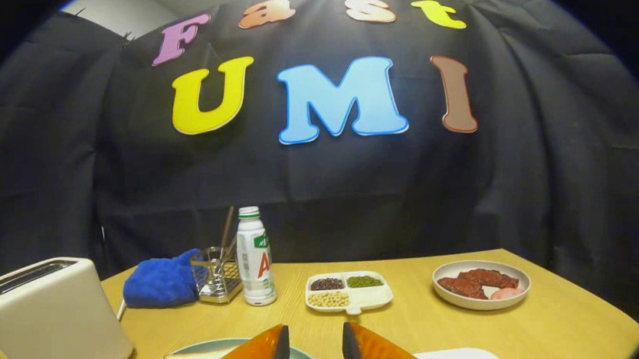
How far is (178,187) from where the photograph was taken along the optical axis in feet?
2.53

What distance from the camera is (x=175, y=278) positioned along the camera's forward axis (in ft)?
1.39

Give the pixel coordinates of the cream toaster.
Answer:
(52, 324)

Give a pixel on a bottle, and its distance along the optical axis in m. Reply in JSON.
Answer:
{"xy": [255, 257], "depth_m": 0.429}

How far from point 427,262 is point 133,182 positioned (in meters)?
1.08

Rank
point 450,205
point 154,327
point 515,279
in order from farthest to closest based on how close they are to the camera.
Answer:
1. point 450,205
2. point 515,279
3. point 154,327

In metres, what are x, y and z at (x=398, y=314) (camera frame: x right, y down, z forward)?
(0.142, 0.261, 0.360)

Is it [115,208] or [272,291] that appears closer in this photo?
[272,291]

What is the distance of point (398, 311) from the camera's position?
0.37m

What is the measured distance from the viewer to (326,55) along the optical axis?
750 mm

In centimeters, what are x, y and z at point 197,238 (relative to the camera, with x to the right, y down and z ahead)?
(-41.4, 21.2, 75.4)

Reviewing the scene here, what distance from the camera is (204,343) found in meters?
0.25

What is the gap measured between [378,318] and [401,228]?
0.39 metres

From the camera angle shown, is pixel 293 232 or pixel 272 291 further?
pixel 293 232

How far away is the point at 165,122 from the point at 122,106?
335 mm

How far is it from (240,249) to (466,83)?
0.90 metres

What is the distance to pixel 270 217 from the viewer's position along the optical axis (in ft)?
2.39

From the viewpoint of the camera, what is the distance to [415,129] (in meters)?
0.70

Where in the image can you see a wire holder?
[218, 278]

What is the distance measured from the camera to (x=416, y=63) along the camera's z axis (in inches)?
27.99
